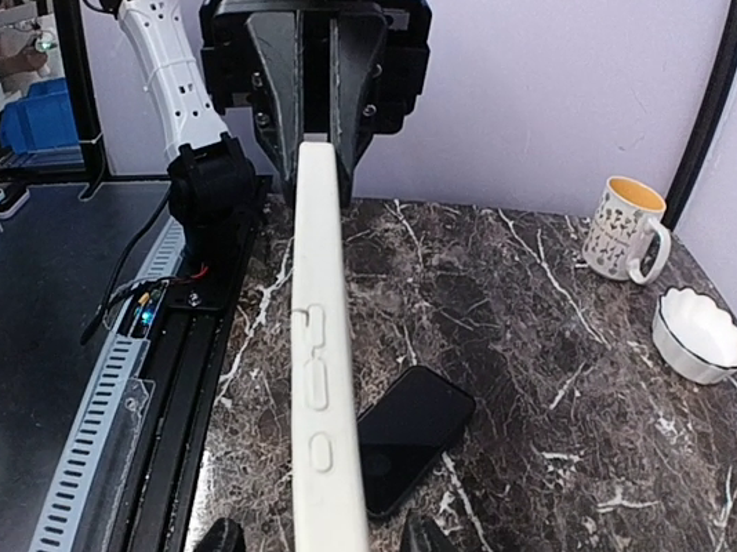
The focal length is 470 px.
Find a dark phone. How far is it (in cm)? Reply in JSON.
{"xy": [423, 414], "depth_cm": 39.7}
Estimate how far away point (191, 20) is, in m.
0.54
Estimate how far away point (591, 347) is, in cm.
47.4
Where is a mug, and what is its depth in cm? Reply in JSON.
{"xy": [625, 225], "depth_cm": 50.4}
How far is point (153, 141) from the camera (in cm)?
69.1
